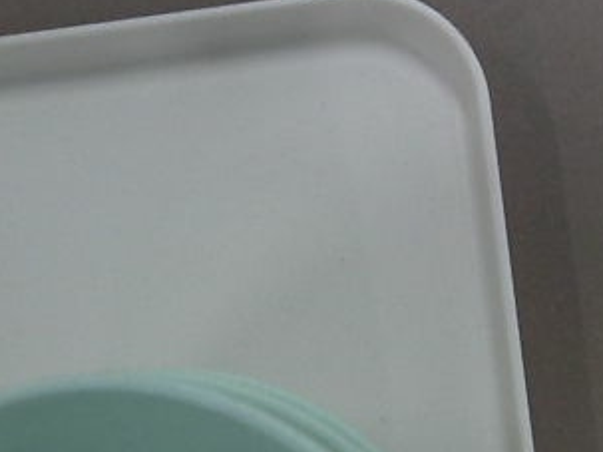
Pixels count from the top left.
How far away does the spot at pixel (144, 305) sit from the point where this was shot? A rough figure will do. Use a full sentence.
Looking through the camera, the spot at pixel (144, 305) is about 263 millimetres away.
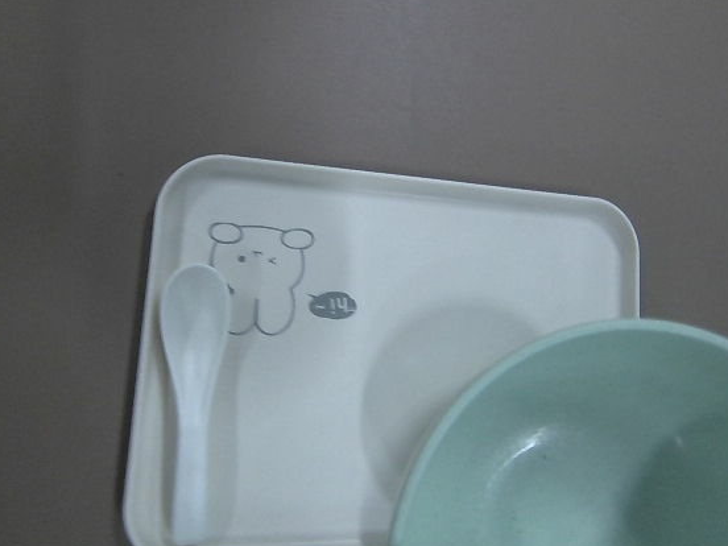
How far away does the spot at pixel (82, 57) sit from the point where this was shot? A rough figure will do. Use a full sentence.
Looking through the camera, the spot at pixel (82, 57) is about 329 millimetres away.
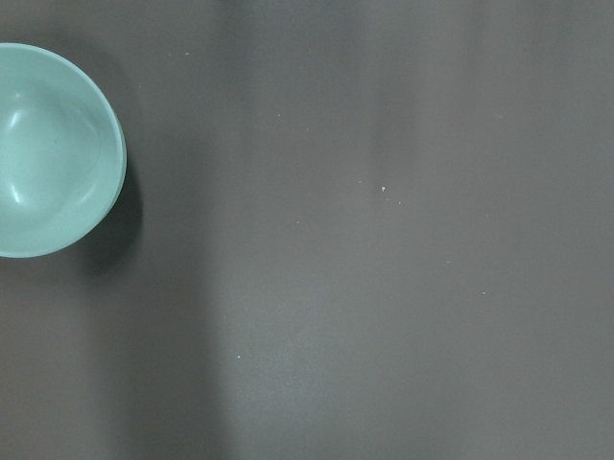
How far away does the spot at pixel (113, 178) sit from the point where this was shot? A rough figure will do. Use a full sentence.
Looking through the camera, the spot at pixel (113, 178) is about 309 millimetres away.
